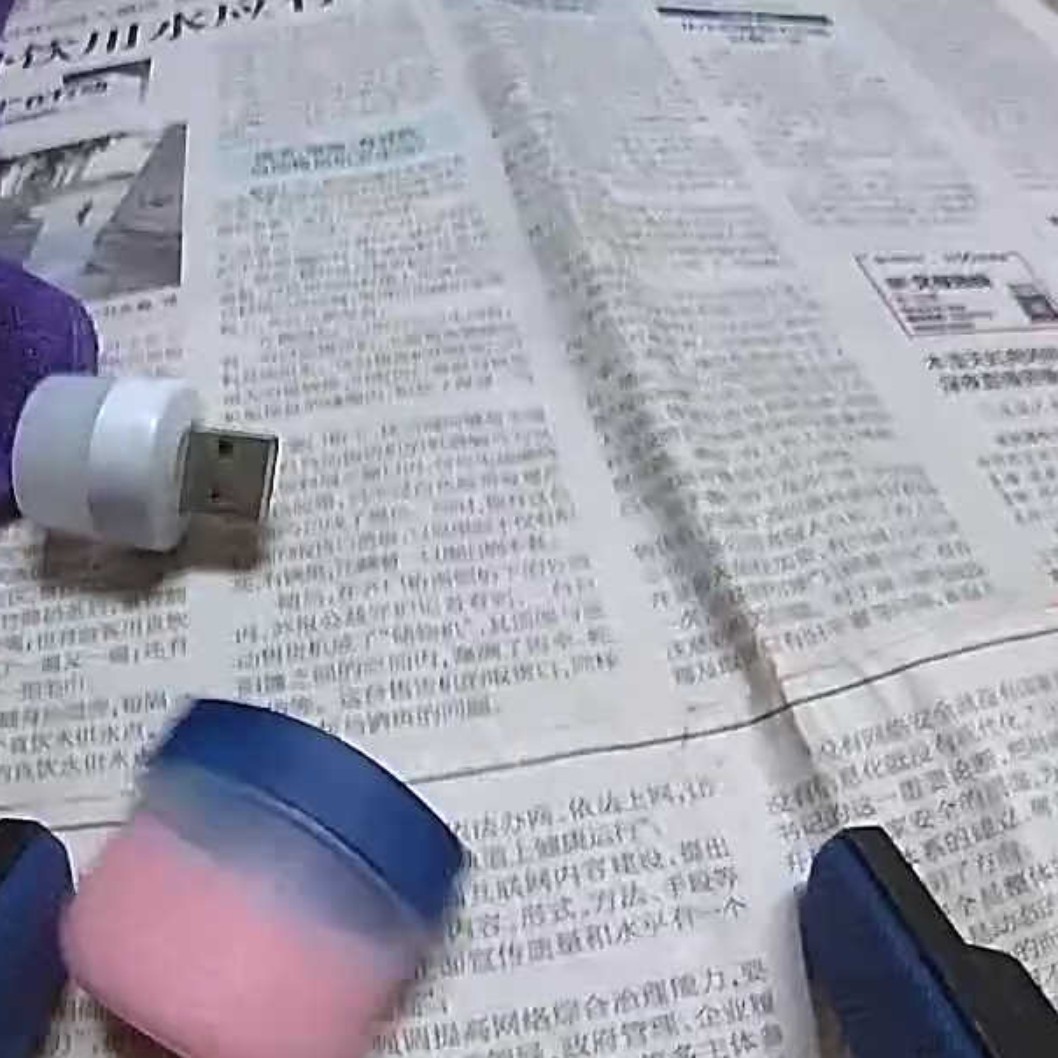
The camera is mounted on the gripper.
### Would a gripper nudging the pink jar straight to the image's closest side edge push it left or right?
left

### Is the pink jar lost if only the left half of the frame is kept?
no

